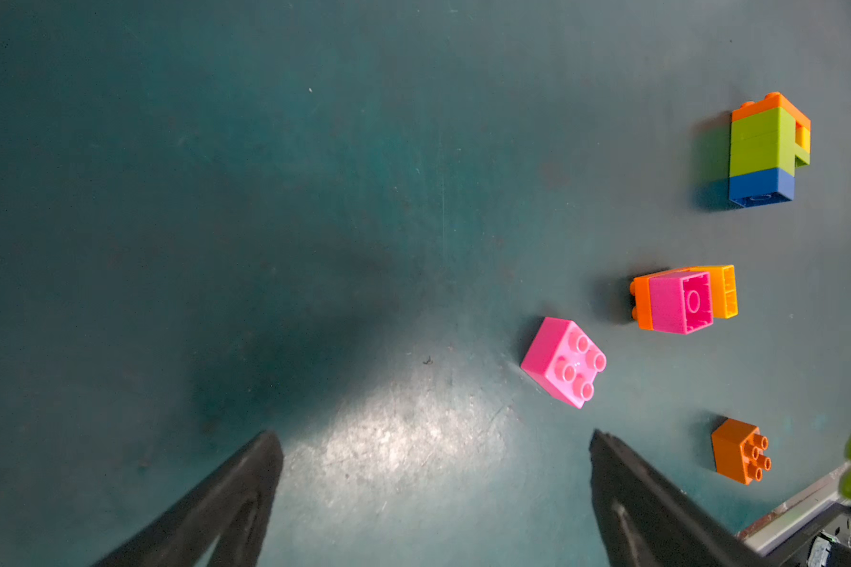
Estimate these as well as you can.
> Check the distance from my fingertips to the loose orange brick @ <740, 451>.
approx. 10.8in
> The loose magenta brick @ <564, 361>: how far in front of the fingers, along the direction the hand points?
approx. 2.4in
> Looking at the image, how far left or right of the fingertips is the loose magenta brick @ <564, 361>?
2.5in to the right
